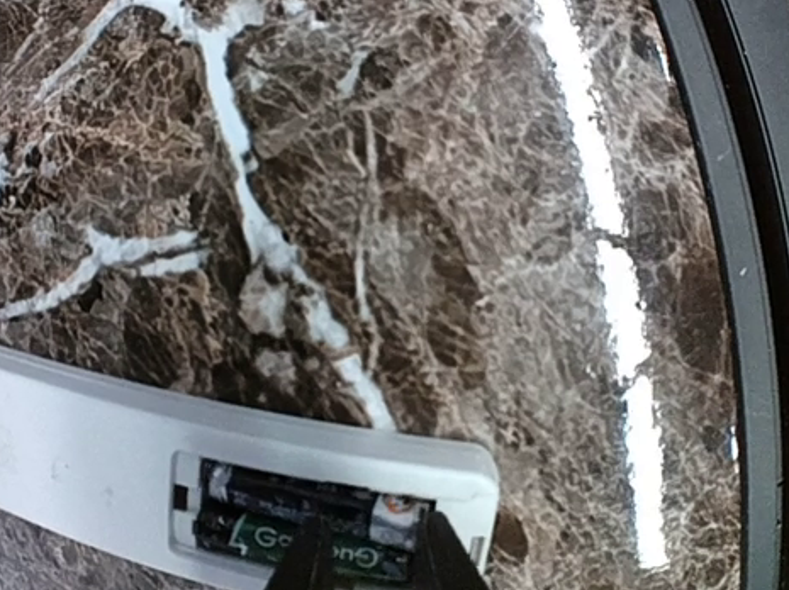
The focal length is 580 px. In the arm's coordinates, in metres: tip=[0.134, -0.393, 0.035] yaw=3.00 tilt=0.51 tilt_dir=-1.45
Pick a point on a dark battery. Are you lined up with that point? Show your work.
Dark battery: at (384, 519)
Where the gripper would land: (379, 521)
Offset right in the image ≈ 0.001 m
Offset up in the image ≈ 0.000 m
Image right, in the arm's axes = (cos(yaw), sin(yaw)) = (cos(3.00), sin(3.00)) = (-0.990, 0.141)
Image up, in the arm's axes = (-sin(yaw), cos(yaw)) = (-0.141, -0.990)
Move = offset right × image right + offset up × image up = 0.001 × (-0.990, 0.141) + 0.000 × (-0.141, -0.990) = (-0.001, 0.000) m
Target = tip + move = (0.134, -0.393) + (-0.001, 0.000) = (0.133, -0.393) m
Length of the move = √((-0.001)² + 0.000²) = 0.001 m
Lined up (within 0.02 m)? 0.001 < 0.02, so yes
